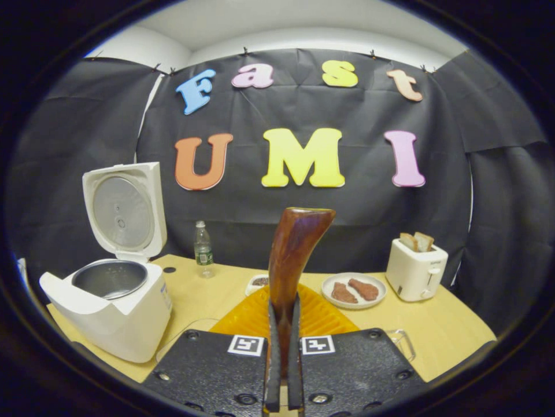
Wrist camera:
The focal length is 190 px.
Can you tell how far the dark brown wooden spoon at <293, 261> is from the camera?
Roughly 0.096 m

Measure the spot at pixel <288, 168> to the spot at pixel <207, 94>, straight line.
Roughly 0.711 m

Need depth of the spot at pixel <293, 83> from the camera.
Roughly 0.778 m

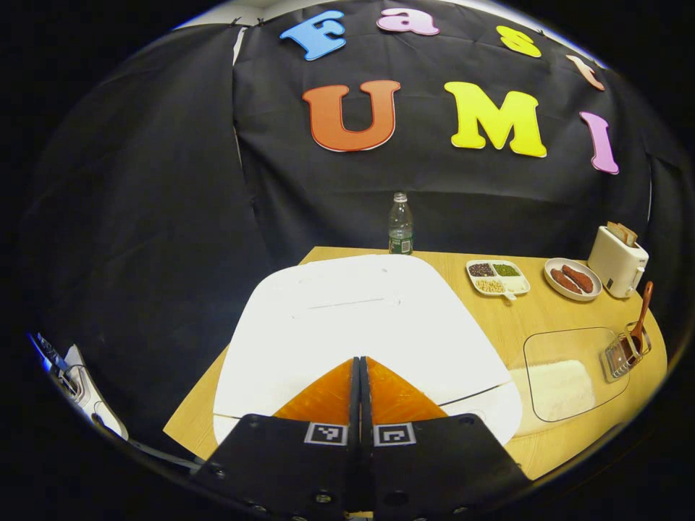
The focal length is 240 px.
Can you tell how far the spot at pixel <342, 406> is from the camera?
Roughly 0.091 m

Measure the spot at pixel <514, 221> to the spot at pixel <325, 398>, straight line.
Roughly 0.825 m

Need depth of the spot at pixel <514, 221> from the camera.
Roughly 0.633 m

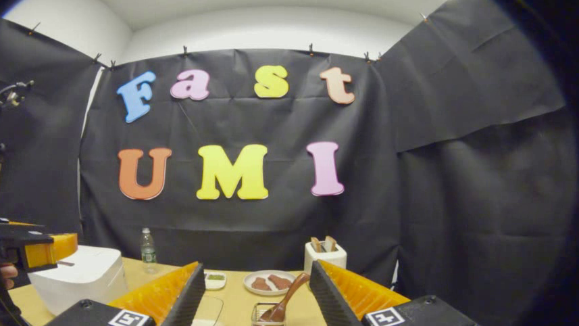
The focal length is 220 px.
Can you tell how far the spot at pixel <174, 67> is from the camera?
Roughly 1.142 m

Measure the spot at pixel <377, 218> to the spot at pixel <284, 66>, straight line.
Roughly 1.174 m

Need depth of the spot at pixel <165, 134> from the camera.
Roughly 1.036 m

